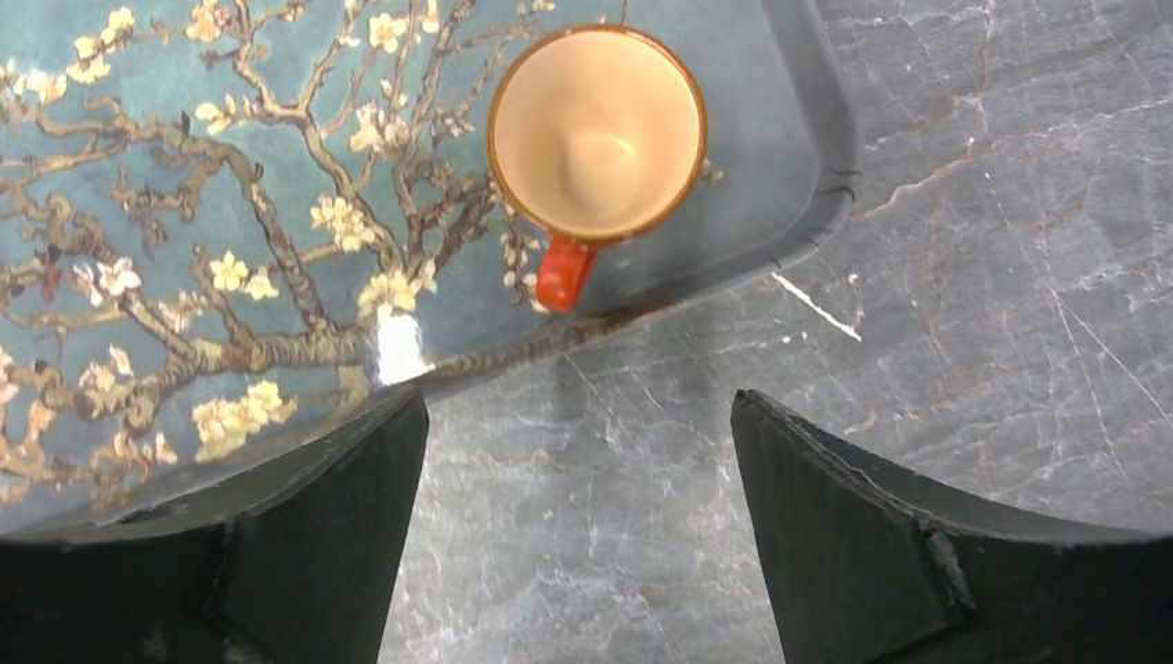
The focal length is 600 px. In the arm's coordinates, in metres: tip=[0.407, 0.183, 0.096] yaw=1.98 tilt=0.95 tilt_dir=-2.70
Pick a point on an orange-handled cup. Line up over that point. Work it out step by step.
Orange-handled cup: at (596, 111)
Going straight down, the gripper lands at: (591, 389)
Gap right in the image ≈ 0.004 m
Gap up in the image ≈ 0.083 m
Image right, in the arm's axes = (cos(yaw), sin(yaw)) = (cos(1.98), sin(1.98)) = (-0.398, 0.917)
Image up, in the arm's axes = (-sin(yaw), cos(yaw)) = (-0.917, -0.398)
Move = gap right × image right + gap up × image up = 0.004 × (-0.398, 0.917) + 0.083 × (-0.917, -0.398) = (-0.078, -0.029) m
Goal = tip + move = (0.407, 0.183) + (-0.078, -0.029) = (0.329, 0.154) m
Distance to move = √((-0.078)² + (-0.029)²) = 0.083 m
Lined up before the move (within 0.02 m)? 0.083 ≥ 0.02, so no
